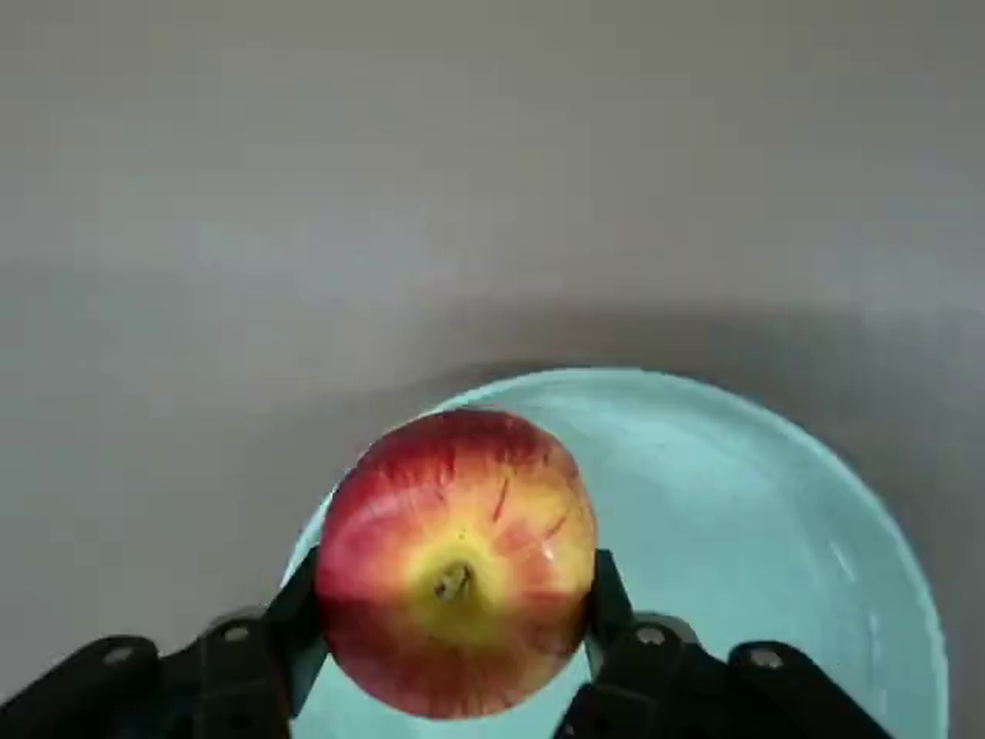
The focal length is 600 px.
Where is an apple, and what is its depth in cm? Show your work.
Position in the image: (456, 553)
Endpoints: (319, 564), (593, 564)
Size in the image = 593 - 319 = 274 px
Real size: about 5.7 cm
Distance from the camera = focal length * real size / size in the image = 600 * 5.7 / 274 = 12.5 cm
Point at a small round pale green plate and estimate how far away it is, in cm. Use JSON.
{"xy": [741, 530], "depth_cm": 18.6}
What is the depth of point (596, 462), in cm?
18.6
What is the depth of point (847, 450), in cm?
18.7
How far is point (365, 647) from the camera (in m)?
0.121
